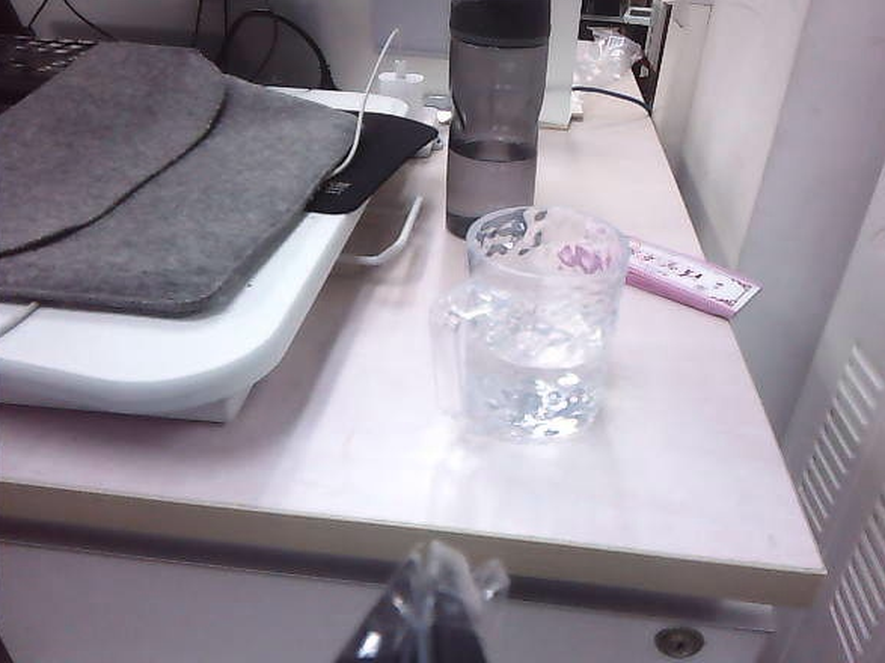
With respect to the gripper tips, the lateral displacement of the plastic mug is 28 millimetres to the right.
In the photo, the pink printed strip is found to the right of the gripper.
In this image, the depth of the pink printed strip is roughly 490 millimetres.
